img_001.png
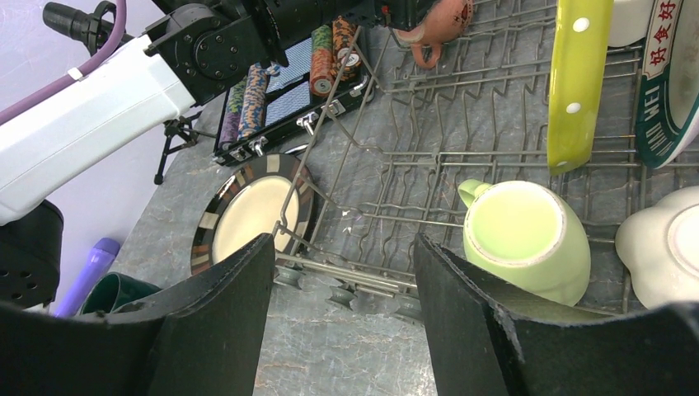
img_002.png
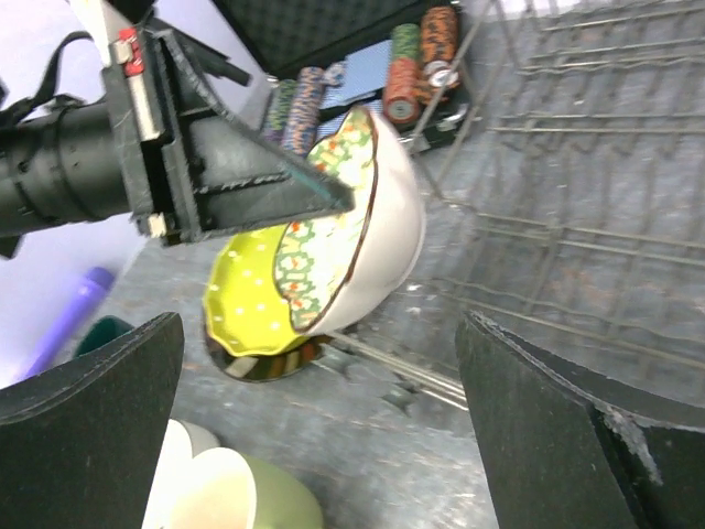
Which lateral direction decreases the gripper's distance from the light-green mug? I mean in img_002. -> Left.
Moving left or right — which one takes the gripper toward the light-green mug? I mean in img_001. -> Right.
